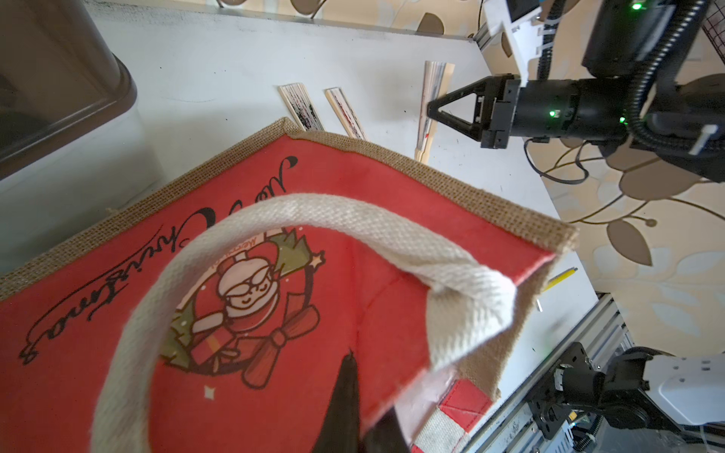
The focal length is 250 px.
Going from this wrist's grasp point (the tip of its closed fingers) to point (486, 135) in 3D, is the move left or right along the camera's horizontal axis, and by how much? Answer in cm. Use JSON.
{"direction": "right", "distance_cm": 14.6}

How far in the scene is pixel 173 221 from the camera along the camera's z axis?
194mm

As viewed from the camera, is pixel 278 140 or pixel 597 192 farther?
pixel 597 192

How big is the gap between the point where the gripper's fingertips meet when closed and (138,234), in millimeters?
206

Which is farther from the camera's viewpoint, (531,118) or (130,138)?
(531,118)

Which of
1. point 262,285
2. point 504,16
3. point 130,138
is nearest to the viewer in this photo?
point 262,285

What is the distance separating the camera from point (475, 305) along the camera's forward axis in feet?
0.225

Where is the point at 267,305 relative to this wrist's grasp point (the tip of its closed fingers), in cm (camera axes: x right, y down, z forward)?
(-4.7, -1.3, 3.0)

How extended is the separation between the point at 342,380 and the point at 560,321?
2.049ft

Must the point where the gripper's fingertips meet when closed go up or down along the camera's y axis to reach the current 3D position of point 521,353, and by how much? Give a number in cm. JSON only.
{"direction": "down", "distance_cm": 16.3}

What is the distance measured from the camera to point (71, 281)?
7.14 inches

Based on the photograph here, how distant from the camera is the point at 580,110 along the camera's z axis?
0.863 ft

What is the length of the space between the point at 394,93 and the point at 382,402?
0.527 m

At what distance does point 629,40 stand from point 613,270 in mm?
596

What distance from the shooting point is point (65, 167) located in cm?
17.5

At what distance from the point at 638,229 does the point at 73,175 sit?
904mm

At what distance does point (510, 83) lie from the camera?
0.883ft

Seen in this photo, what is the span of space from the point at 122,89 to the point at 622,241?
2.885 ft

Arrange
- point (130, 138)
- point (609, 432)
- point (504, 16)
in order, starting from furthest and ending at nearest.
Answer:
point (609, 432) → point (504, 16) → point (130, 138)

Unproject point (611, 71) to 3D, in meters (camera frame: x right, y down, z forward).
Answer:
(0.239, -0.139, 0.241)

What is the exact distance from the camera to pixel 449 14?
61.4cm

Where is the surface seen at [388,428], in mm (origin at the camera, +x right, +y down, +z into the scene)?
(6, 47, 62)

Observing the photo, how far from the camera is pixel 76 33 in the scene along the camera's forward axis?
0.140m

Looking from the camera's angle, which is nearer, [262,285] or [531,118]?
[262,285]

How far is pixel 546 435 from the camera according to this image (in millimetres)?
417

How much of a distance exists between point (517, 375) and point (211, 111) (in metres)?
0.618

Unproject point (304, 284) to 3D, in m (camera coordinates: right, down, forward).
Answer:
(-0.029, 0.027, 0.126)
